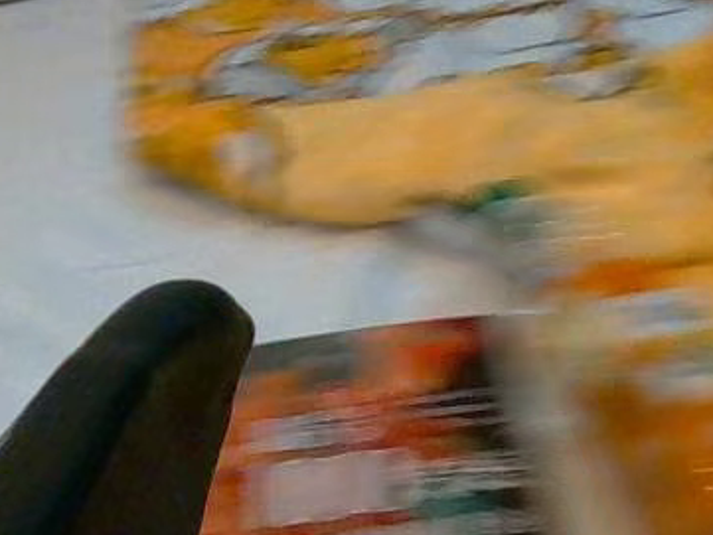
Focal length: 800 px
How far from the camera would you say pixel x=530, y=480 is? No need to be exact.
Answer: Approximately 241 millimetres.
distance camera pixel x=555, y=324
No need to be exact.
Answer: I'd say 242 millimetres.
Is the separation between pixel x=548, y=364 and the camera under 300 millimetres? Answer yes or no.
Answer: Yes.
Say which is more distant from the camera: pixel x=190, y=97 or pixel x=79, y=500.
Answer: Probably pixel x=190, y=97.
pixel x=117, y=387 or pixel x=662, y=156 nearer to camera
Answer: It's pixel x=117, y=387.
